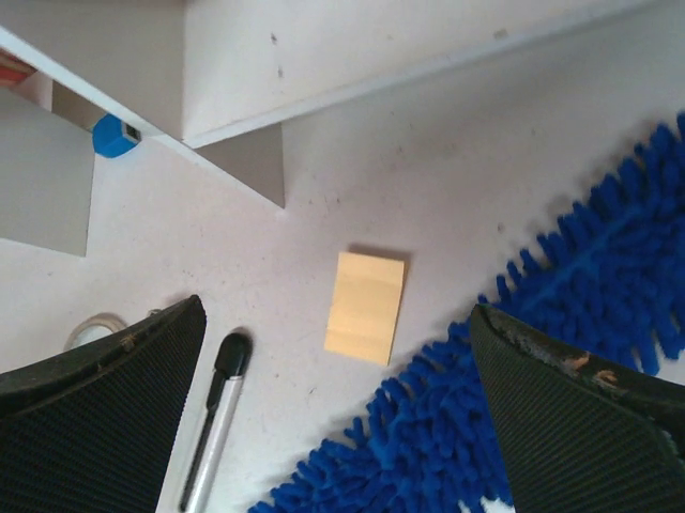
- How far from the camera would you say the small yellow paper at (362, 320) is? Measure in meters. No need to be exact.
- Approximately 0.31 meters
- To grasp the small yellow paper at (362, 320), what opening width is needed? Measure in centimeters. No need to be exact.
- Approximately 5 centimeters
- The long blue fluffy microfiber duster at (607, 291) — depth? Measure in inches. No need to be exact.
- Approximately 9 inches
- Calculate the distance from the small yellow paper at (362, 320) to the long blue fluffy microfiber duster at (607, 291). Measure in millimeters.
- Approximately 156 millimeters
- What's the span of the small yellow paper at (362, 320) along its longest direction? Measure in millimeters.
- Approximately 74 millimeters
